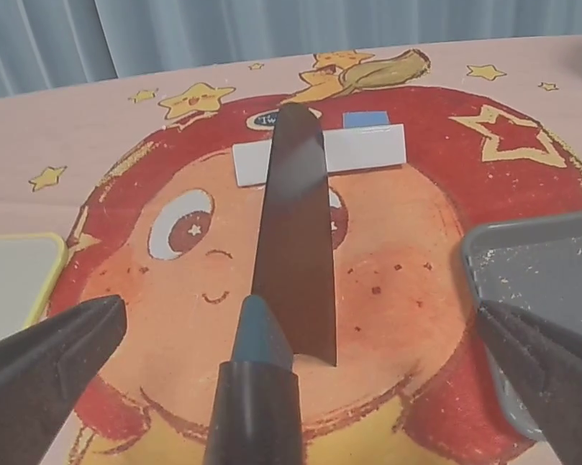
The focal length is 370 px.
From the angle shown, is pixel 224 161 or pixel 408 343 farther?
pixel 224 161

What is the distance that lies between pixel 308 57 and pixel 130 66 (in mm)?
711

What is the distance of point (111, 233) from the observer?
9.46 inches

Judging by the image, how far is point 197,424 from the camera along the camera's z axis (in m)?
0.152

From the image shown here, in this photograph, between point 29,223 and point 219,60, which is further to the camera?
point 219,60

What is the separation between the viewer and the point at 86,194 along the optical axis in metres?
0.275

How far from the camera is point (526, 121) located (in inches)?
10.24

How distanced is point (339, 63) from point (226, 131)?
6.70 inches

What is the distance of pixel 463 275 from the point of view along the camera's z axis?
0.182m

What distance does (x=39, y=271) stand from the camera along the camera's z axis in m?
0.218

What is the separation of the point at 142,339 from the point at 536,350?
0.549ft

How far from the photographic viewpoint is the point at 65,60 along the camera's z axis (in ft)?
3.050

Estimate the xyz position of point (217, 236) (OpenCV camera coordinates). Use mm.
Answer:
(-44, 3, 228)

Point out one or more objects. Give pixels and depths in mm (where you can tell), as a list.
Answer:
- white label (363,148): 239 mm
- knife (293,217)
- grey tray (536,238): 176 mm

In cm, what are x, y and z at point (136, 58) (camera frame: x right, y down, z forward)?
(-43.0, -45.0, 89.8)

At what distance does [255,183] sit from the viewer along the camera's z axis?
253 mm

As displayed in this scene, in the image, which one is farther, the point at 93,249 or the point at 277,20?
the point at 277,20

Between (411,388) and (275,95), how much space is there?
29.3cm
